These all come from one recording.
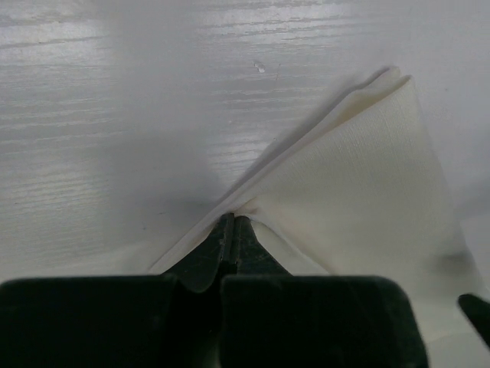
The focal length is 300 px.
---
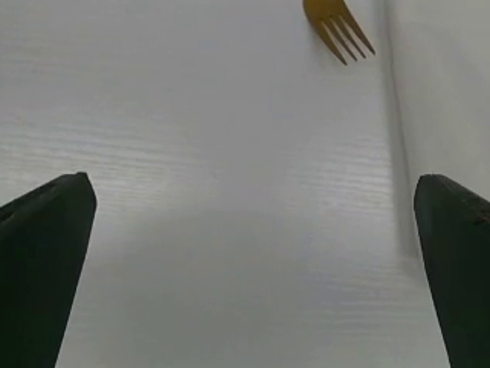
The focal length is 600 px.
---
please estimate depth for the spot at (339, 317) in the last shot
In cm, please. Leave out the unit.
32.6
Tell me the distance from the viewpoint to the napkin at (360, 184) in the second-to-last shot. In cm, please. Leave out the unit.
16.9
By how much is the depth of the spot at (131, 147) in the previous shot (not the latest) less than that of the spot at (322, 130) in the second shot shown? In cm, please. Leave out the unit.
20.3
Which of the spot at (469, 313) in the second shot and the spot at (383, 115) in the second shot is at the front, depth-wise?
spot at (469, 313) in the second shot
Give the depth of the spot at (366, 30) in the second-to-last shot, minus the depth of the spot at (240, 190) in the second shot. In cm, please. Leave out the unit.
-18.9
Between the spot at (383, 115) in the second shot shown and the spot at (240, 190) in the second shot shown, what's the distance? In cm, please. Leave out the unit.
9.2
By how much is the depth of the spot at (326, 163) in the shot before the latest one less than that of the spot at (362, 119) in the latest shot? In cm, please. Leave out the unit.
17.7
